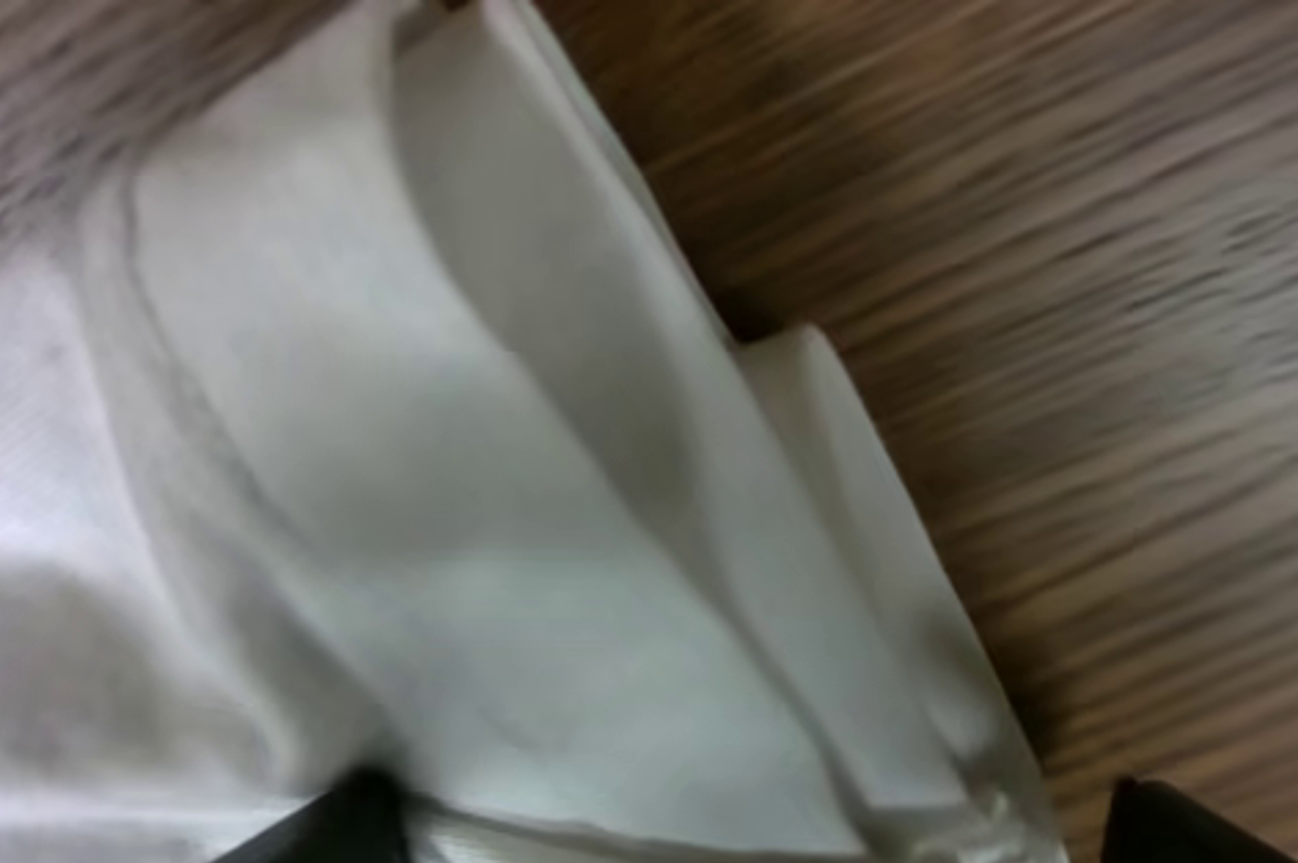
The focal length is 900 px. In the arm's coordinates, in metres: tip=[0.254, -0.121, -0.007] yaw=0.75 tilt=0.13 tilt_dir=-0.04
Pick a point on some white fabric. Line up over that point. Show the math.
White fabric: at (375, 496)
Going straight down, the gripper lands at: (770, 819)
Gap right in the image ≈ -0.033 m
Gap up in the image ≈ 0.039 m
Image right, in the arm's axes = (cos(yaw), sin(yaw)) = (cos(0.75), sin(0.75)) = (0.732, 0.682)
Image up, in the arm's axes = (-sin(yaw), cos(yaw)) = (-0.682, 0.732)
Move = gap right · image right + gap up · image up = -0.033 · (0.732, 0.682) + 0.039 · (-0.682, 0.732) = (-0.051, 0.006) m
Target = tip + move = (0.254, -0.121) + (-0.051, 0.006) = (0.203, -0.115) m
Length of the move = √((-0.051)² + 0.006²) = 0.051 m
Lined up before the move (within 0.02 m)? 0.051 ≥ 0.02, so no
